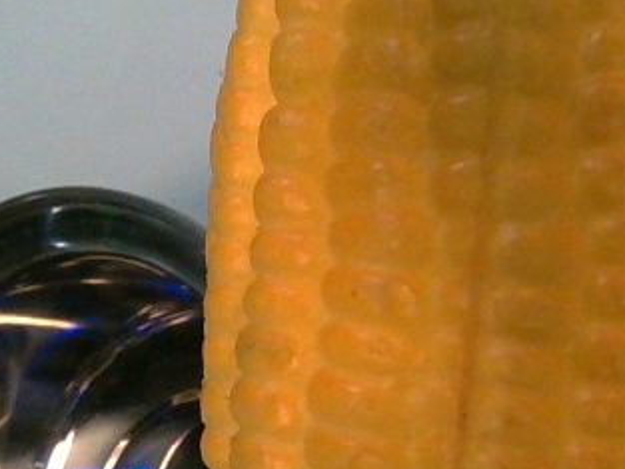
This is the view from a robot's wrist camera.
Input: Which of the two, the point at (x=94, y=104) or the point at (x=258, y=150), is further from the camera?
Output: point at (x=94, y=104)
Input: Guess how far the point at (x=252, y=440) is from the lens. Measure in m. Leave out the unit.
Output: 0.065
Input: Who's farther from the camera here, the point at (x=284, y=228) or the point at (x=78, y=262)?
Output: point at (x=78, y=262)
Input: Give me the direct distance from the point at (x=78, y=262) to the point at (x=134, y=96). Measure in m. Leave out the unit.
Output: 0.182
